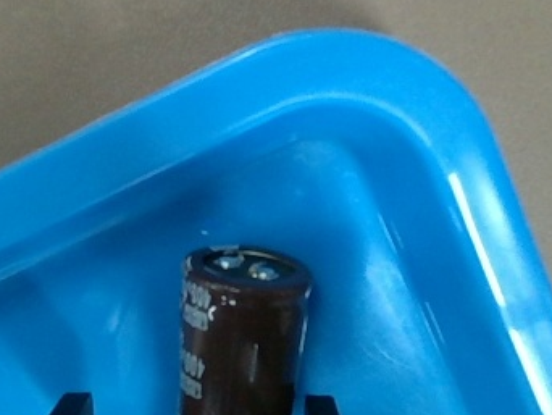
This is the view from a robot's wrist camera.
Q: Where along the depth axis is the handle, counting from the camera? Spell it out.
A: Handle not found.
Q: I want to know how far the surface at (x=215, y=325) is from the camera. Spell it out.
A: Thirteen centimetres.
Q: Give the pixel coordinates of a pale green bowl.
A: No pale green bowl visible.
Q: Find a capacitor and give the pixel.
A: (x=238, y=406)
